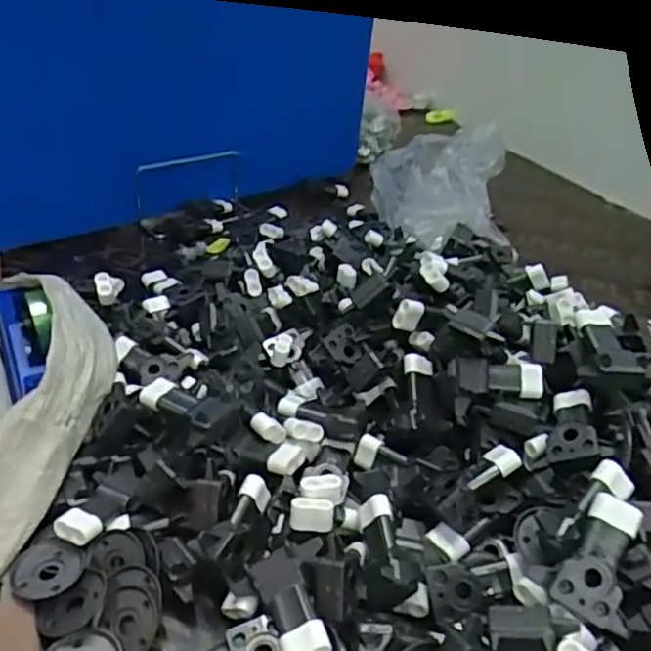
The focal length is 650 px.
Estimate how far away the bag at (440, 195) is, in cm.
69.5
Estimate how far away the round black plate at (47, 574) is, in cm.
39.4
